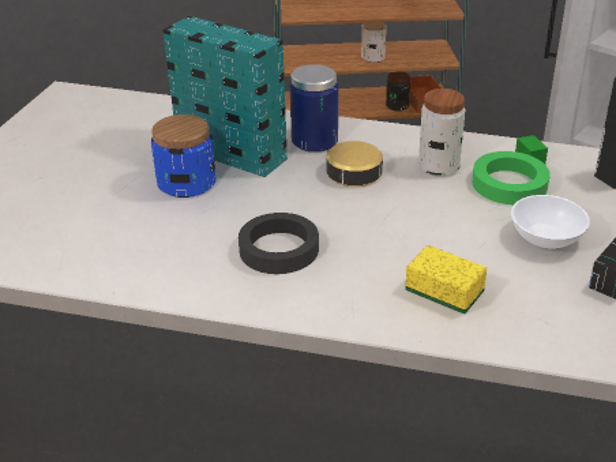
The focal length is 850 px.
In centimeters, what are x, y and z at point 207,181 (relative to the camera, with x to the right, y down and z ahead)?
(-14.4, -7.1, 124.3)

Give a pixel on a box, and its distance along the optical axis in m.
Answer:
(231,90), 1.232 m

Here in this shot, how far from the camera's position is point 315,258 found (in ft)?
3.674

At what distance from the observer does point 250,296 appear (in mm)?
1062

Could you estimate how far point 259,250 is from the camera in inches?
43.27

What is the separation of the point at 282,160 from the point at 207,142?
143 millimetres

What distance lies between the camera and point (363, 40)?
2565 mm

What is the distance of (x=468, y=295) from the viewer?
3.305 ft

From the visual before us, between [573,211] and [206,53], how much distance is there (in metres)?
0.564

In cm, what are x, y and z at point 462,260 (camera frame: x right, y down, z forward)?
(19.3, 3.8, 104.7)

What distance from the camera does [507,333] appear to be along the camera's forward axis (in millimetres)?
995

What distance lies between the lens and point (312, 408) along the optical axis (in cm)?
189.3

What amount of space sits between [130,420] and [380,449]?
54.7cm

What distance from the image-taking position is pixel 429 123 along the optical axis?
1.232m
